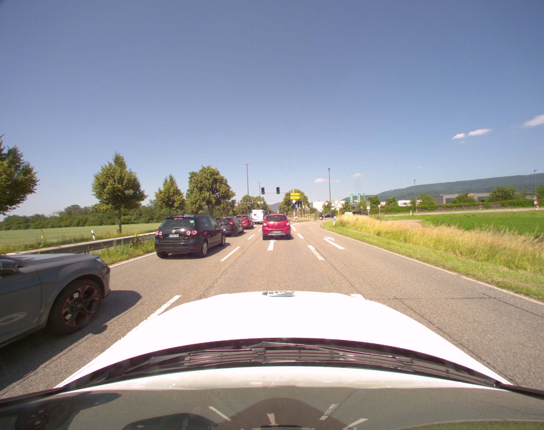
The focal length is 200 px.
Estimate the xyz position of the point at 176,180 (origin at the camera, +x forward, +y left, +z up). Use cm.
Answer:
(3982, 1951, 641)

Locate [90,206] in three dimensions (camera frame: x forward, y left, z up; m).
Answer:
(23.96, 21.81, 0.85)

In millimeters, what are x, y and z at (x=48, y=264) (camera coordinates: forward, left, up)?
(2524, 2823, -617)

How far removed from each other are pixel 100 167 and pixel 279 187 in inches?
1112

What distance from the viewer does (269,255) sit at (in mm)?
7496

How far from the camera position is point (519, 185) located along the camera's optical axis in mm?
58962

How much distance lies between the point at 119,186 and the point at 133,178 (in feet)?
6.37

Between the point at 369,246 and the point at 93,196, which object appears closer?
the point at 369,246

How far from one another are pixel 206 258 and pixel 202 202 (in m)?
53.7

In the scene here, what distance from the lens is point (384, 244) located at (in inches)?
358

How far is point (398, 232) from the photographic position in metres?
11.9

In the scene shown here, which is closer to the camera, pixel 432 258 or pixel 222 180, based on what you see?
pixel 432 258

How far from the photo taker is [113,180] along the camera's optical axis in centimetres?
2636

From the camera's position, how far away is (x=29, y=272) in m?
2.26

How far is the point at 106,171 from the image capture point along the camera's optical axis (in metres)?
26.0

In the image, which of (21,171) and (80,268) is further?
(21,171)

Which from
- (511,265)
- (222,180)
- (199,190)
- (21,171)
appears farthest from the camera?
(222,180)

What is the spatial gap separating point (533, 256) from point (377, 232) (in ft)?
26.6

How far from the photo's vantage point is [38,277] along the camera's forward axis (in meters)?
2.35

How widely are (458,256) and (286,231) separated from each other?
24.6ft

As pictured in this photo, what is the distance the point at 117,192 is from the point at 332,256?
2933 cm

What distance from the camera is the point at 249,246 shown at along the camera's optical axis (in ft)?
32.1

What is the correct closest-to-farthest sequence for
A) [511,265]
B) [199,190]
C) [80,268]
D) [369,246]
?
1. [80,268]
2. [511,265]
3. [369,246]
4. [199,190]
